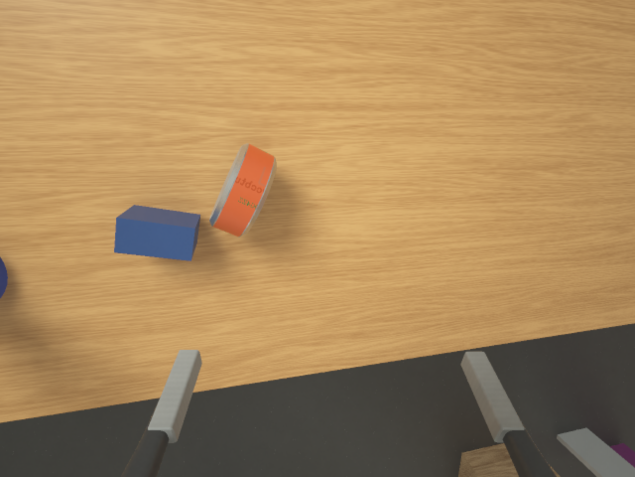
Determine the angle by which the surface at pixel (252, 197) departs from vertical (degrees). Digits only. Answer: 85
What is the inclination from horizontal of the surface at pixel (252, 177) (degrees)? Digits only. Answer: 26
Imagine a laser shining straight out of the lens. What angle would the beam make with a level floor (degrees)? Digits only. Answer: 69
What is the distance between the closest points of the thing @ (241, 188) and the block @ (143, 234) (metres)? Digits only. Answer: 0.013
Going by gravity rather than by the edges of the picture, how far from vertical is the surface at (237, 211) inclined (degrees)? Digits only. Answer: 73
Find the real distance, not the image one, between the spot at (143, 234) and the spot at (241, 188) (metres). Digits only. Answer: 0.101
